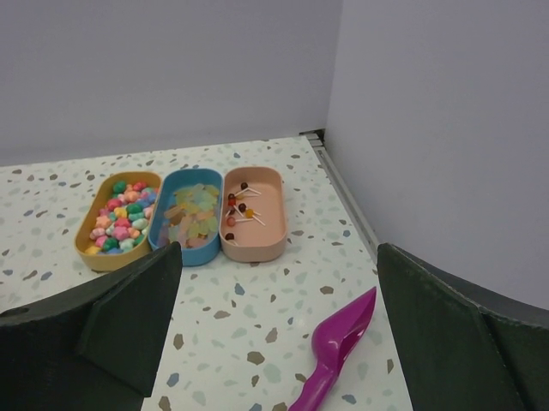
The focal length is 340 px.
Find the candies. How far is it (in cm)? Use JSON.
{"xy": [238, 210], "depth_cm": 57.5}
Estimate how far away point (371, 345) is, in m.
0.422
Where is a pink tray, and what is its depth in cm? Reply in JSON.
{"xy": [253, 250], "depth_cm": 48.6}
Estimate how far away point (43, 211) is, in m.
0.570
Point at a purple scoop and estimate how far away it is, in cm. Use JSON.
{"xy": [339, 343], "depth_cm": 36.9}
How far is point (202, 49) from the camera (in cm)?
62.9
